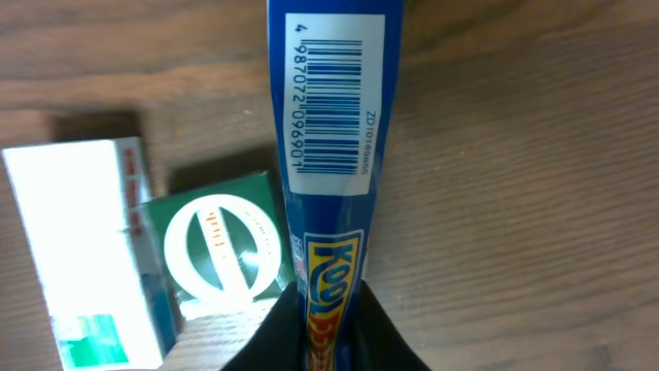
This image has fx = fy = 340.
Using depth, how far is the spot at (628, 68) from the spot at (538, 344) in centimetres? 16 cm
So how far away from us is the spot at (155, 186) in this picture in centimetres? 18 cm
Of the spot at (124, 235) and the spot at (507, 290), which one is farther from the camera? the spot at (507, 290)
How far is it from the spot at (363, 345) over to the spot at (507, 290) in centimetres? 17 cm
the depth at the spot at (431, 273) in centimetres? 19 cm
